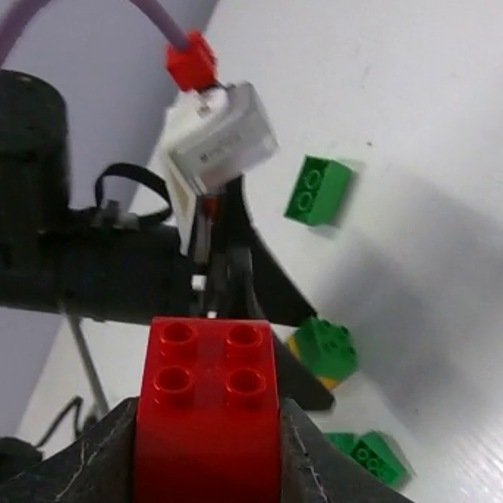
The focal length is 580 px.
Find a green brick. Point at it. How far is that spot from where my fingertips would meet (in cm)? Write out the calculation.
Where the fingertips would meet: at (209, 410), depth ~ 14.9 cm
Green brick: at (317, 195), depth ~ 39.9 cm
Ahead = object depth - fingertip depth = 39.9 - 14.9 = 25.0 cm
Right of the fingertips ~ 6.6 cm
Down from the fingertips ~ -11.7 cm
Straight-line distance = sqrt(ahead**2 + right**2 + down**2) = sqrt(25.0**2 + 6.6**2 + (-11.7)**2) = 28.4 cm
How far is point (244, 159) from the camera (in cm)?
24.7
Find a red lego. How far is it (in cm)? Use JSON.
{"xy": [207, 443], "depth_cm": 12.4}
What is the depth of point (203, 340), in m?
0.14
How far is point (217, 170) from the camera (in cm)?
24.9
